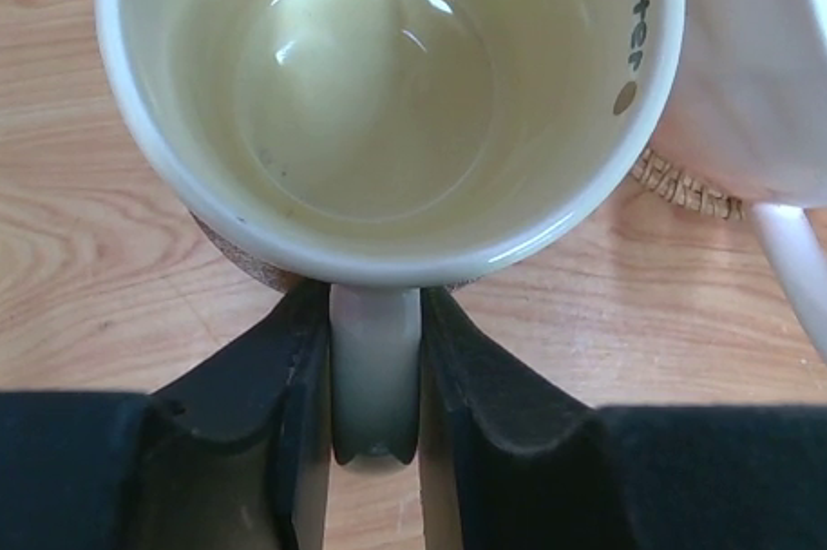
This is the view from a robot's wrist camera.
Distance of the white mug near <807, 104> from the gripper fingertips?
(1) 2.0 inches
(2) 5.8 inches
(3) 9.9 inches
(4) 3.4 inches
(4) 3.4 inches
